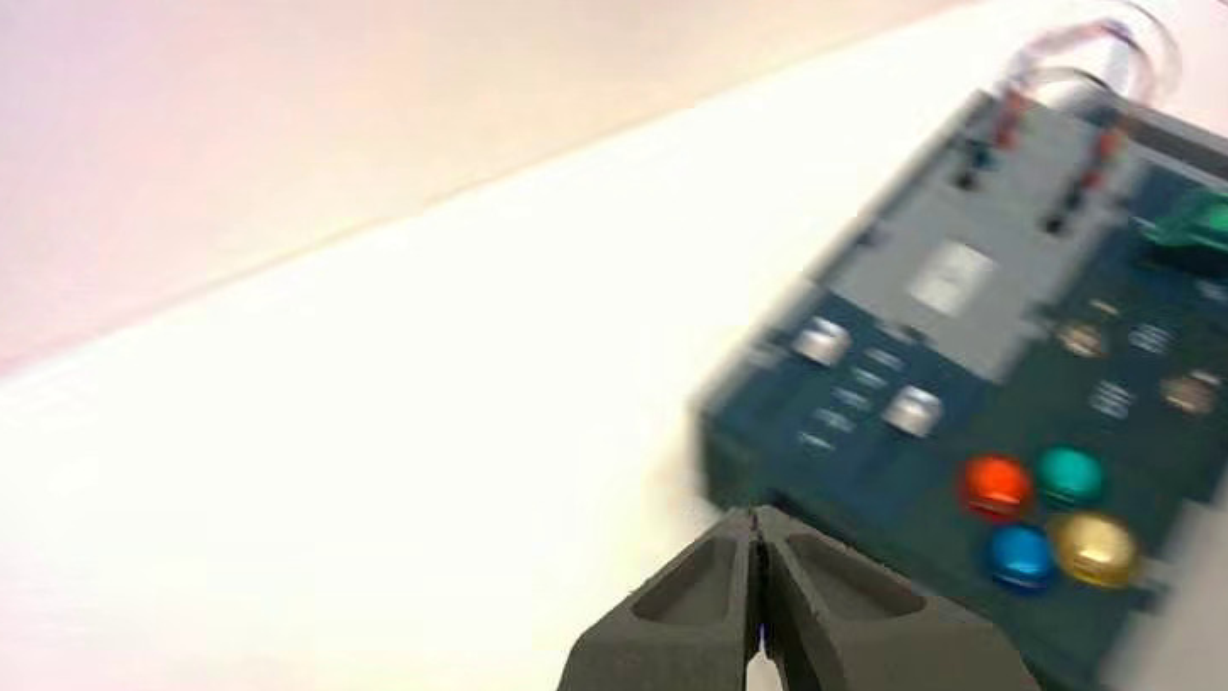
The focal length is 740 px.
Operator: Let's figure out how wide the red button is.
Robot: I'd say 2.9 cm.
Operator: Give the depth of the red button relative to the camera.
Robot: That's 32.7 cm.
